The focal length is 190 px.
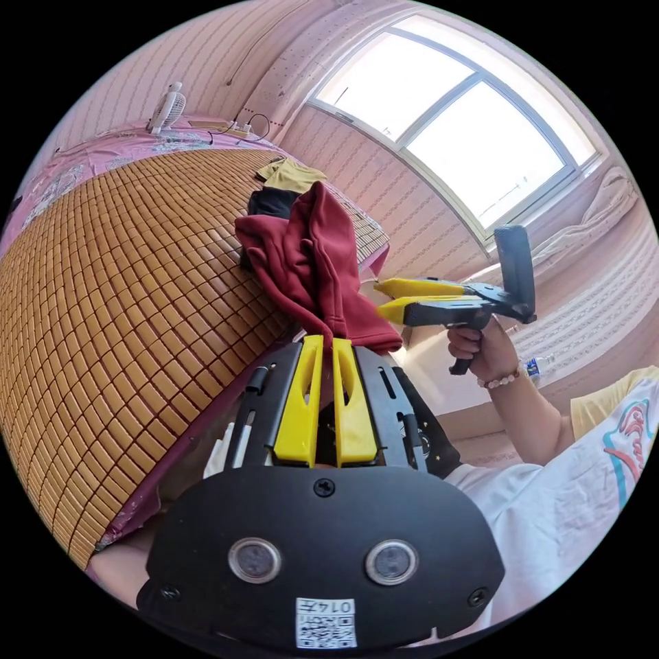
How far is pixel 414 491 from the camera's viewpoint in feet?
0.141

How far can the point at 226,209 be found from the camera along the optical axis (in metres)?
0.371

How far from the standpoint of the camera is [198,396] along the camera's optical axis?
20.5 centimetres

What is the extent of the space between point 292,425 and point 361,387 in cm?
3.6

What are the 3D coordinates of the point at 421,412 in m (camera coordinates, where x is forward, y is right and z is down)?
(0.233, 0.119, 0.103)

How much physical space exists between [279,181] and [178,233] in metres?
0.429

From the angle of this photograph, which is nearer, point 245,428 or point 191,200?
point 245,428

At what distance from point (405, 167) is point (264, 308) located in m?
1.419

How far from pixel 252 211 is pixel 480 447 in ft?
3.853

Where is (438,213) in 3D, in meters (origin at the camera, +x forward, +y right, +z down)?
(1.059, 0.722, -0.841)

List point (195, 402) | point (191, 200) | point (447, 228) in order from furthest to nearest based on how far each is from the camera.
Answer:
1. point (447, 228)
2. point (191, 200)
3. point (195, 402)

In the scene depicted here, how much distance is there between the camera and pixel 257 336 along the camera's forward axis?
0.935ft

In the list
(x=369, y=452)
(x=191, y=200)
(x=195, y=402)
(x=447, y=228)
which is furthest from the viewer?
(x=447, y=228)

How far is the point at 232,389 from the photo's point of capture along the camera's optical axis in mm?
236

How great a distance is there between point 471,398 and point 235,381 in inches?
32.86

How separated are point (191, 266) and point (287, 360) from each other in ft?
1.011

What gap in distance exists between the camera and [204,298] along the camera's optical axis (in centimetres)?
26.3

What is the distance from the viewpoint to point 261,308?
12.14 inches

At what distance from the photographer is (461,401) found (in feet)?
2.246

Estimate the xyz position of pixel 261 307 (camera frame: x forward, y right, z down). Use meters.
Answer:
(0.309, -0.121, -0.047)

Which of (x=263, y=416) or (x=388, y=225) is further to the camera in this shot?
(x=388, y=225)

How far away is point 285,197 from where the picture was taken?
421 mm

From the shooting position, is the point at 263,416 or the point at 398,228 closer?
the point at 263,416
